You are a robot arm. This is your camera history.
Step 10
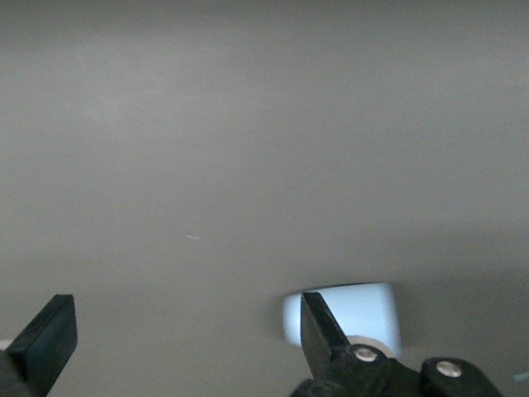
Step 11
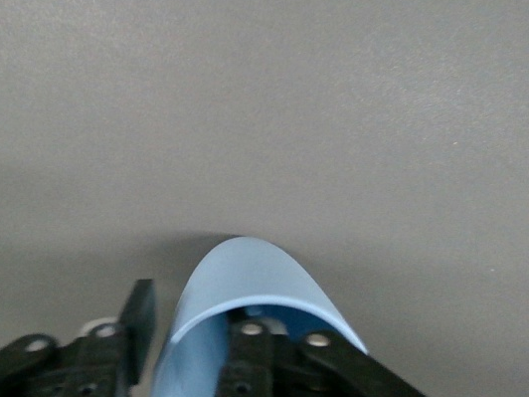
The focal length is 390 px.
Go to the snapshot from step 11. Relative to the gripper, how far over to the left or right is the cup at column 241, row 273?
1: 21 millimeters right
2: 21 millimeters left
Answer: 1
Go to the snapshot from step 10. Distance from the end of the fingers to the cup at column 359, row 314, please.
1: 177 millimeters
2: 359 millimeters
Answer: 2
